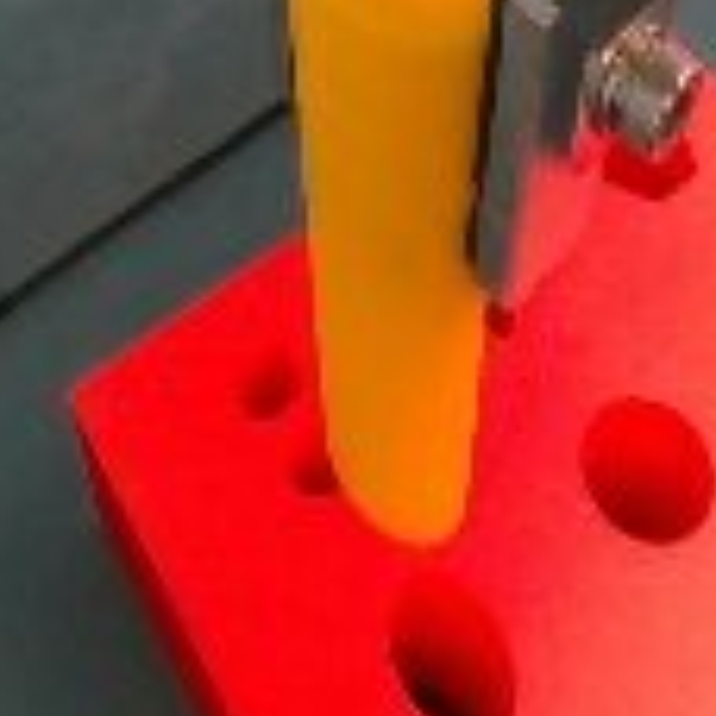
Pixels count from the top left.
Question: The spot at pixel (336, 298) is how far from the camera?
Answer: 15.2cm

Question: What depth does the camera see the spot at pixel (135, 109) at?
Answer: 36.7cm

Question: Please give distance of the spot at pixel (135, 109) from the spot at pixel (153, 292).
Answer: 5.4cm

